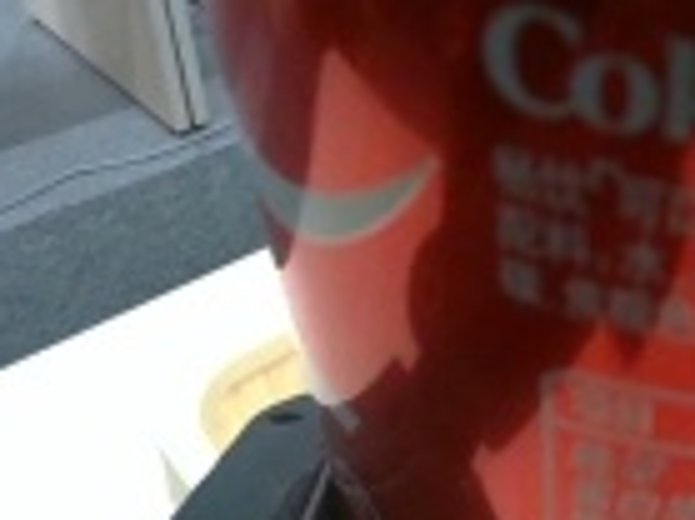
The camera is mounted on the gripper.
Q: In terms of distance from the camera, by what margin does the spot at pixel <117, 422> exceed the spot at pixel <397, 442> (millimeters)?
A: 386
Q: How far into the scene is the spot at pixel <392, 357>, counting from the camera (millimeters)?
A: 55
Q: What depth would a depth sensor at the camera report for the spot at pixel <657, 502> (millimeters)?
A: 51
